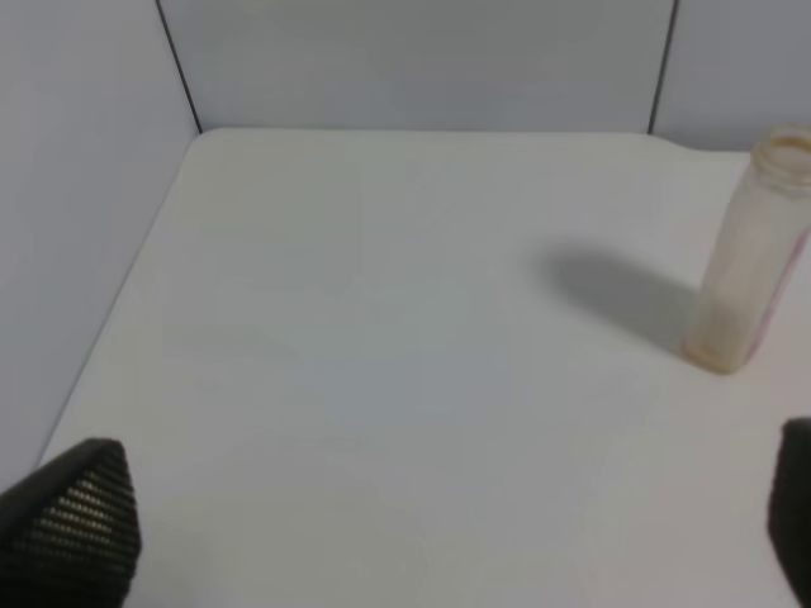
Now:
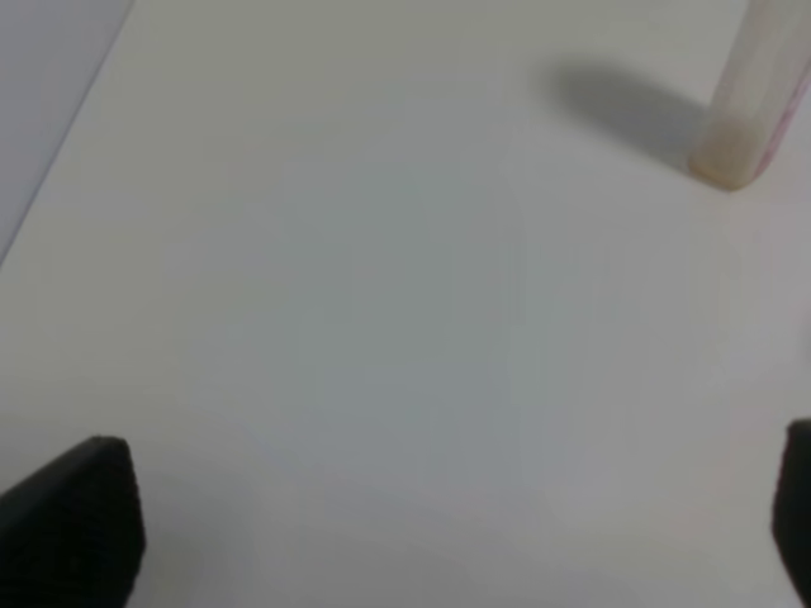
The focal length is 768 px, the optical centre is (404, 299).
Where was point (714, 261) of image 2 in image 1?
[711, 453]
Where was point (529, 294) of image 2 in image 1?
[534, 493]
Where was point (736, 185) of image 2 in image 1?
[728, 370]
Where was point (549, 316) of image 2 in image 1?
[555, 517]
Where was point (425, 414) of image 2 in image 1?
out of view
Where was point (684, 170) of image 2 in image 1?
[678, 354]
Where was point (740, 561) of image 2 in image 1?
out of view
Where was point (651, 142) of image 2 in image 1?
[645, 326]
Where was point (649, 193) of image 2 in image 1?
[645, 380]
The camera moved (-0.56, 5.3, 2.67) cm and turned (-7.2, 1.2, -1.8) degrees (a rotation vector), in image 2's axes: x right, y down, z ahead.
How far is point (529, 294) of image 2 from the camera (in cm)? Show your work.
In image 1: (534, 493)
Lens distortion: small
Without the rotation = (534, 493) rotated by (7.2, -1.2, 1.8) degrees = (510, 396)
Shift in y = 396 - 294 = 102 px
Pixels from centre = 396 - 299 = 97 px
Depth = (focal length * move down - pixels from centre * move ahead) / shift = (768 * 5.3 - 97 * 2.67) / 102 = (4070.4 - 258.99) / 102 = 3811.41 / 102 = 37.4 cm
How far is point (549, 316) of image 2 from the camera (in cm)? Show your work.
In image 1: (555, 517)
Lens distortion: small
Without the rotation = (555, 517) rotated by (7.2, -1.2, 1.8) degrees = (529, 419)
Shift in y = 419 - 316 = 103 px
Pixels from centre = 419 - 299 = 120 px
Depth = (focal length * move down - pixels from centre * move ahead) / shift = (768 * 5.3 - 120 * 2.67) / 103 = (4070.4 - 320.4) / 103 = 3750 / 103 = 36.4 cm
